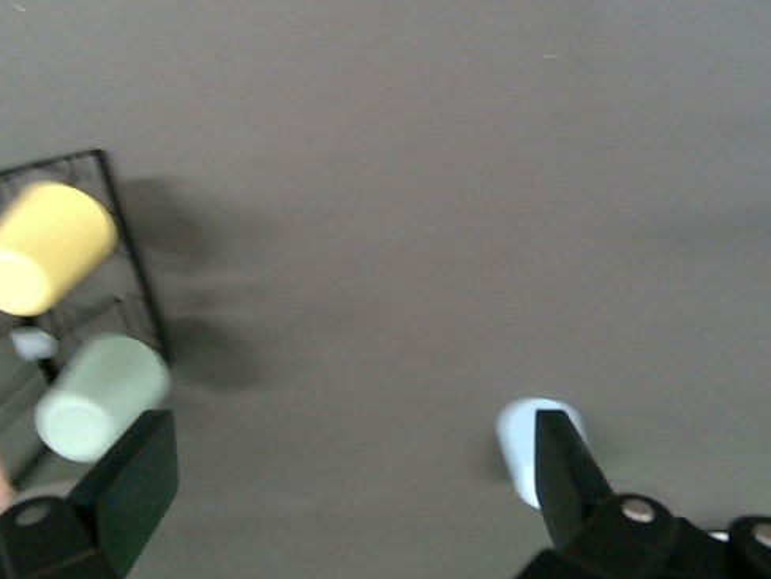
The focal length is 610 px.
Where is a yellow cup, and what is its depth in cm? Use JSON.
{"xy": [54, 233], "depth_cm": 39.9}
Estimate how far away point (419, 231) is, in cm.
56.1
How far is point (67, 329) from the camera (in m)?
0.607
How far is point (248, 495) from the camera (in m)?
0.666
